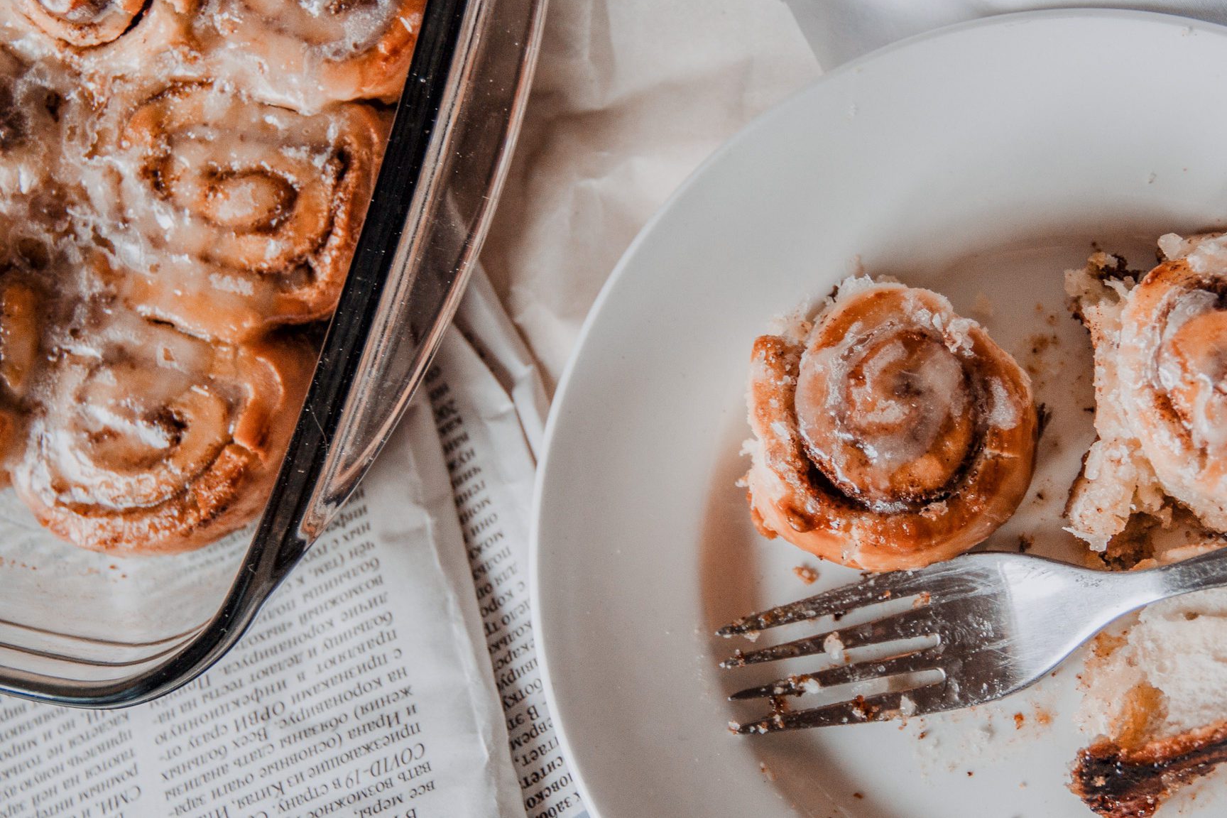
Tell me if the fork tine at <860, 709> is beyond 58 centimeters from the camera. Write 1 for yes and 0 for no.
0

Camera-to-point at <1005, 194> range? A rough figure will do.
Approximately 34 centimeters

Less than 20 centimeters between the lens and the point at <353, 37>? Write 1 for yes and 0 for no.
0

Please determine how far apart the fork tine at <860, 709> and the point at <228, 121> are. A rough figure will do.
Approximately 20 centimeters

